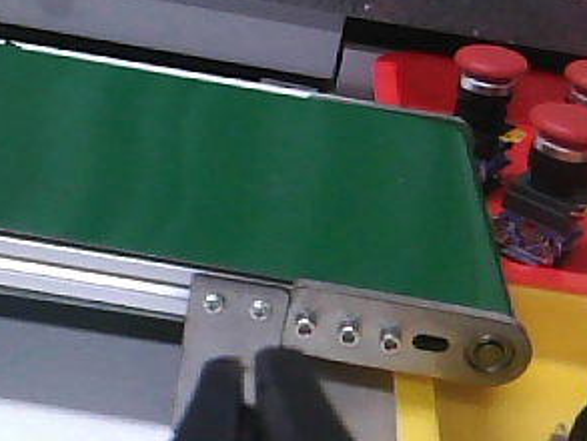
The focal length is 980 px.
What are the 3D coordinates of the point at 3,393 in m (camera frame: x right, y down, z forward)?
(-0.106, 0.063, 0.361)

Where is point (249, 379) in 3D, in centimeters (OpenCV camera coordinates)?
(-0.8, 3.0, 18.9)

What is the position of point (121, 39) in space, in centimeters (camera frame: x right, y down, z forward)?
(-11.3, -11.9, 64.0)

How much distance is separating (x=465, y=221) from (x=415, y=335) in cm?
6.5

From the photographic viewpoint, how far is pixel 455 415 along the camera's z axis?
1.287 feet

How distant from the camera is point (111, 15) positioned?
2.068 feet

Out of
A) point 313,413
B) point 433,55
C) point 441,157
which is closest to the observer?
point 313,413

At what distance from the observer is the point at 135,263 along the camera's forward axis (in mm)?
328

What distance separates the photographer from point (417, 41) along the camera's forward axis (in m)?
0.63

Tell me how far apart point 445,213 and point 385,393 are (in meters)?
0.07

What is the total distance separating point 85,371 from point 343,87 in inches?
13.10

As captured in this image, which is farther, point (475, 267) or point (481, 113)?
point (481, 113)

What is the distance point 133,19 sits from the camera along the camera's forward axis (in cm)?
63.0

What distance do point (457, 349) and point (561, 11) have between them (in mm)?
329

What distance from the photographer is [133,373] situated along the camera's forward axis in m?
0.38

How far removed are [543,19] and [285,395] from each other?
21.29 inches

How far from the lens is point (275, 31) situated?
2.071 ft

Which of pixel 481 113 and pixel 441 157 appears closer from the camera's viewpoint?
pixel 441 157

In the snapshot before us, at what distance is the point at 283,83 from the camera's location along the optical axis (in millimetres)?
651

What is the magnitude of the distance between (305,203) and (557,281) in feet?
0.41

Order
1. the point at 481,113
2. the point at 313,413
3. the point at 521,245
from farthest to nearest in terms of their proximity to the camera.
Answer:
1. the point at 481,113
2. the point at 521,245
3. the point at 313,413

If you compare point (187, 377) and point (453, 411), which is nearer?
point (187, 377)

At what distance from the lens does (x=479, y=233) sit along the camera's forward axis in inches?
14.89
